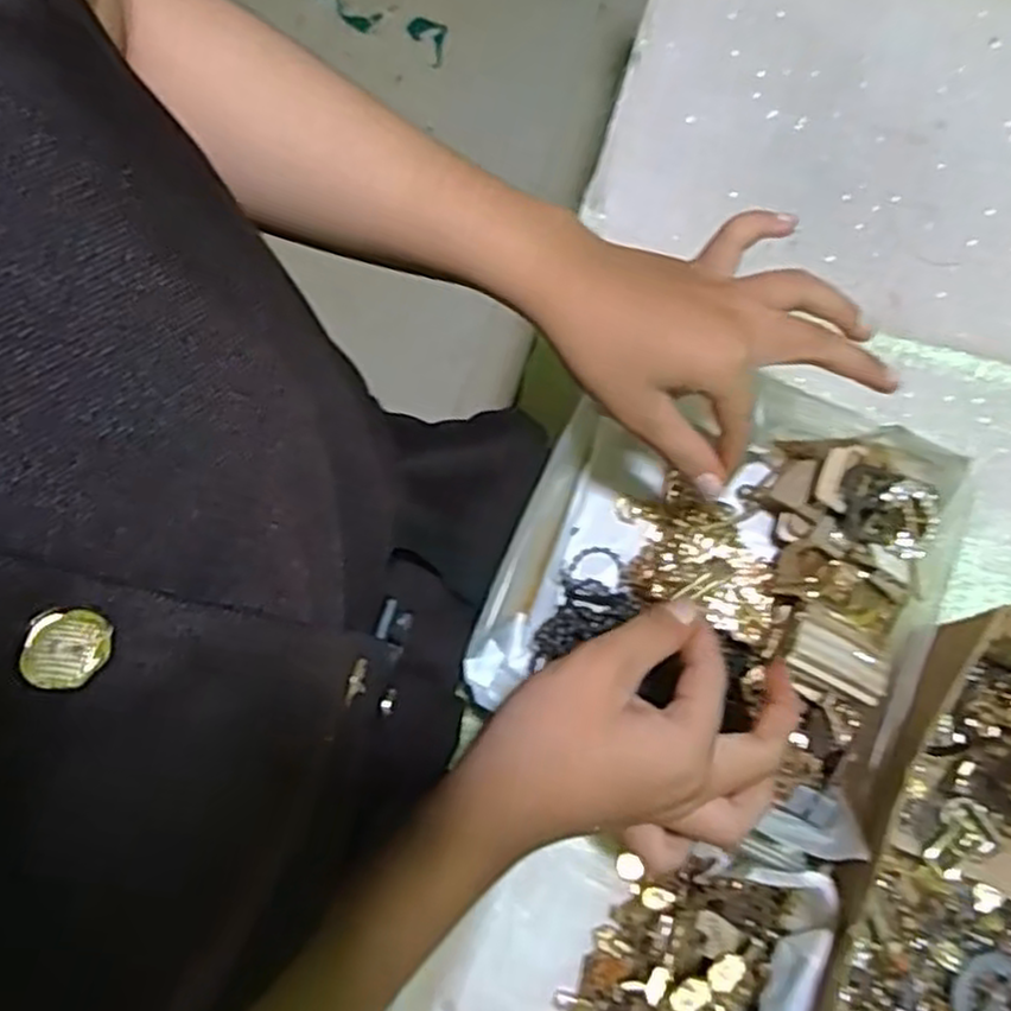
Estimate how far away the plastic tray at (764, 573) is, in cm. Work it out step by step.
Opposite edges: (912, 431), (751, 852)
True size ~ 22.3 cm
Size in pixels = sqrt((912 - 751)**2 + (852 - 431)**2) = 451 px
Focal length ~ 870 px
Distance = focal length * true size / size in pixels = 870 * 22.3 / 451 = 43.0 cm
